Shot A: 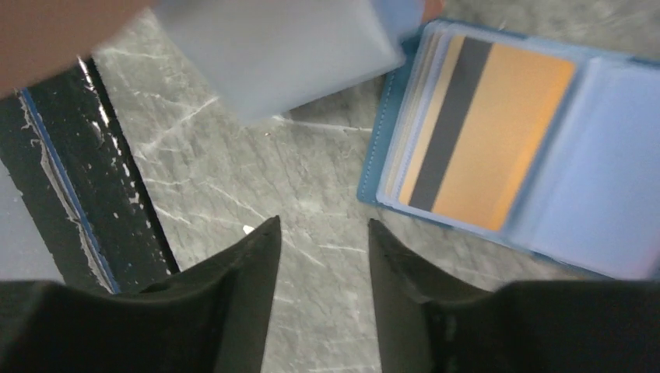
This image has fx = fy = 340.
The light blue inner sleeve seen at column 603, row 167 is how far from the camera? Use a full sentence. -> Looking through the camera, the light blue inner sleeve seen at column 603, row 167 is about 15.4cm away.
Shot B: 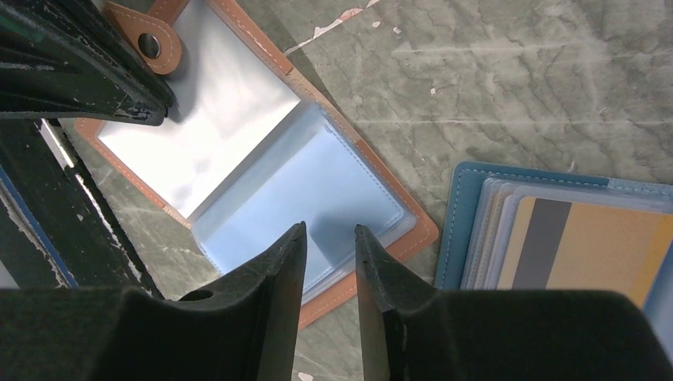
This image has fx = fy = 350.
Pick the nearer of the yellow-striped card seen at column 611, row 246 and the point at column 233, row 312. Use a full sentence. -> The nearer to the camera, of the yellow-striped card seen at column 611, row 246 and the point at column 233, row 312, is the point at column 233, row 312.
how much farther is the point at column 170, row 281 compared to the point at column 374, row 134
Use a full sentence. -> The camera's distance to the point at column 170, row 281 is greater than its distance to the point at column 374, row 134 by 6.5cm.
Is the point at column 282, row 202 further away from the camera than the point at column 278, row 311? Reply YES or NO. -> YES.
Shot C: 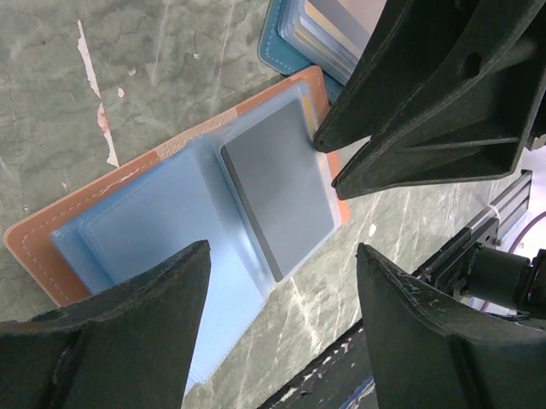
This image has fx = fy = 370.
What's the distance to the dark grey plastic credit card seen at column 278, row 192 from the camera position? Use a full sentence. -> The dark grey plastic credit card seen at column 278, row 192 has a depth from the camera of 18.9cm.
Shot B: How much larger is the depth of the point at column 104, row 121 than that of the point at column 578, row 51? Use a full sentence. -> From the viewpoint, the point at column 104, row 121 is farther than the point at column 578, row 51 by approximately 4.3cm.
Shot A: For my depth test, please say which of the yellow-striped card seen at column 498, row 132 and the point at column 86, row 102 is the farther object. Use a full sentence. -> Between the yellow-striped card seen at column 498, row 132 and the point at column 86, row 102, the greater distance from the camera belongs to the point at column 86, row 102.
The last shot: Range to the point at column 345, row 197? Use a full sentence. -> The camera sees the point at column 345, row 197 at a depth of 17.6cm.
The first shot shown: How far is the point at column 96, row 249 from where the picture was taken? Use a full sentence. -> The camera sees the point at column 96, row 249 at a depth of 27.2cm.
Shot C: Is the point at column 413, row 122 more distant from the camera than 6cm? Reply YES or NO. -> YES.
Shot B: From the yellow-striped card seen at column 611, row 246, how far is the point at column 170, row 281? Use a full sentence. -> Going straight from the yellow-striped card seen at column 611, row 246 to the point at column 170, row 281 covers 23.6cm.
